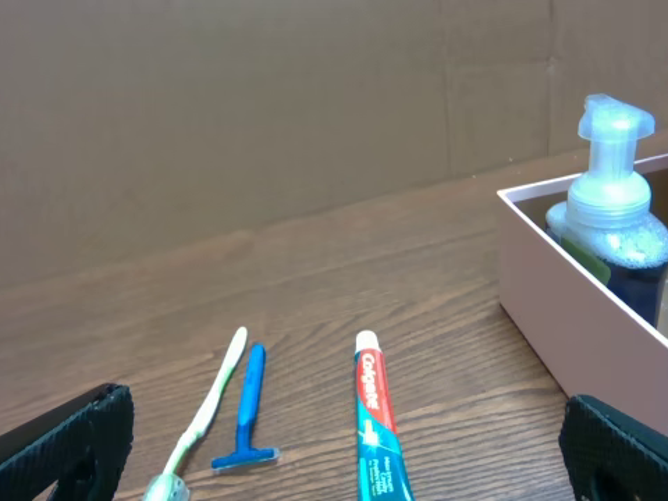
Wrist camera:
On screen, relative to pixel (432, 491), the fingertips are higher.
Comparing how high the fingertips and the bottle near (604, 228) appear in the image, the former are lower.
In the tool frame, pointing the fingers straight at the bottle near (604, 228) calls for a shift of 15 cm right and 3 cm down.
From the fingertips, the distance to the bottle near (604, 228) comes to 22 cm.
